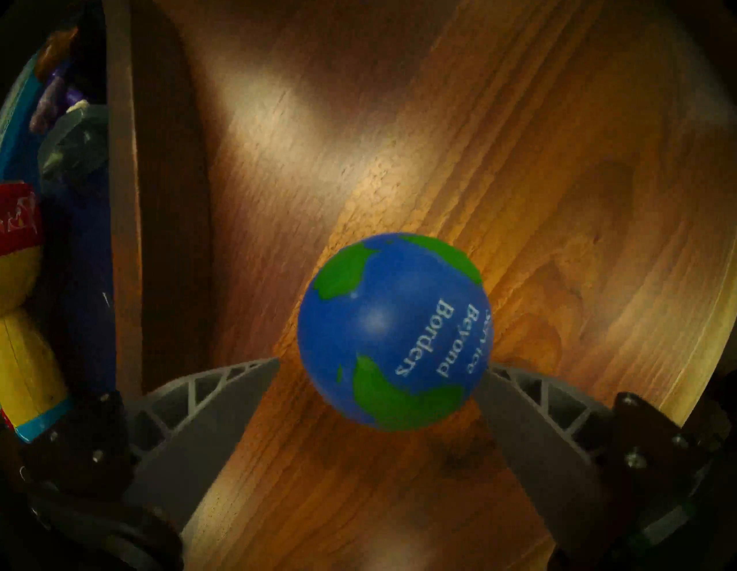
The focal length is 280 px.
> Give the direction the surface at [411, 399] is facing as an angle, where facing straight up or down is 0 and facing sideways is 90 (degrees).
16°
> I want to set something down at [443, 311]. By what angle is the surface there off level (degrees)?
29°
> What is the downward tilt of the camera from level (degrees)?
81°
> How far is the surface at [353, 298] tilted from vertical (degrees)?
56°
